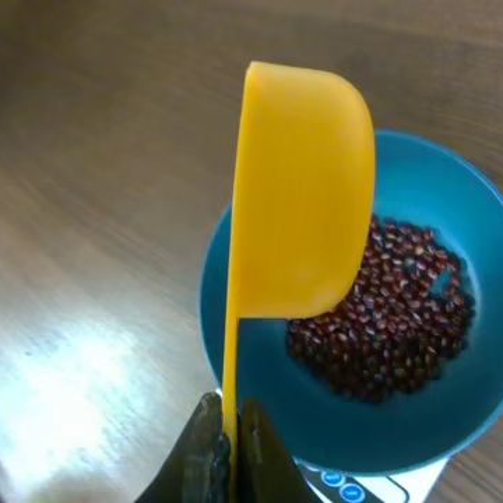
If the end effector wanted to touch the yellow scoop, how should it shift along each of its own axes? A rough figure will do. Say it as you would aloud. right one centimetre, then up five centimetres, then forward three centimetres
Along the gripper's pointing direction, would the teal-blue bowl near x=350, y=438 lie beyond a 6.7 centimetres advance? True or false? true
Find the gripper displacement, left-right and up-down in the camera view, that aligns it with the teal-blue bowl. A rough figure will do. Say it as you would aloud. right six centimetres, then down twelve centimetres
